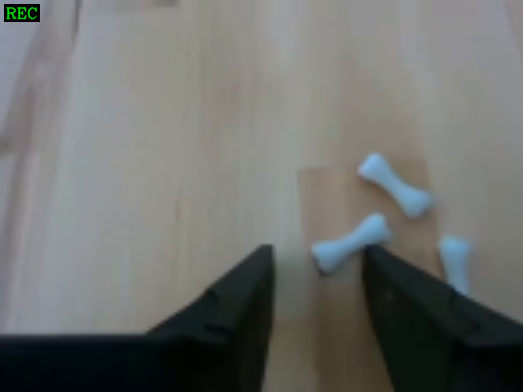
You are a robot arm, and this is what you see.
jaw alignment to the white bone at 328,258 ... right by 2 mm, up by 1 mm
